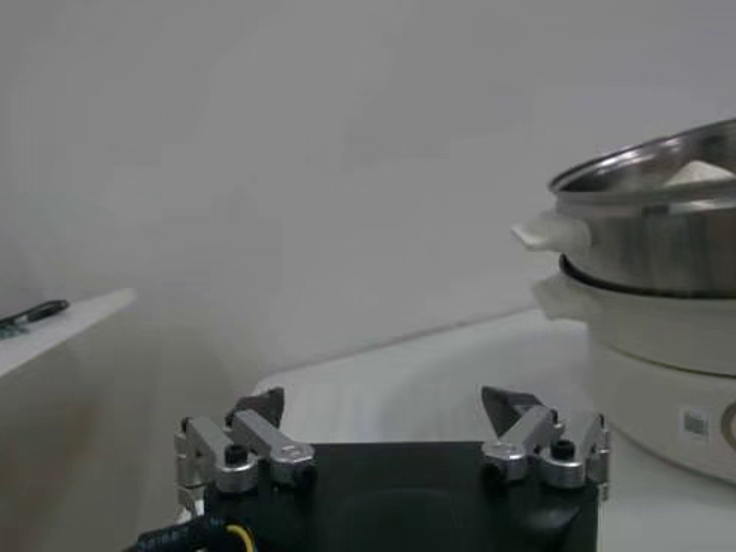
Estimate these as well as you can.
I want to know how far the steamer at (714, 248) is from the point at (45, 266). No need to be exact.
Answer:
around 85 cm
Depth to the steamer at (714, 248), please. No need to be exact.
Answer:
around 29 cm
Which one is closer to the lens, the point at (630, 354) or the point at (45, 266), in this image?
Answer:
the point at (630, 354)
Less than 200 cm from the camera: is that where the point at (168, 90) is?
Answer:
yep
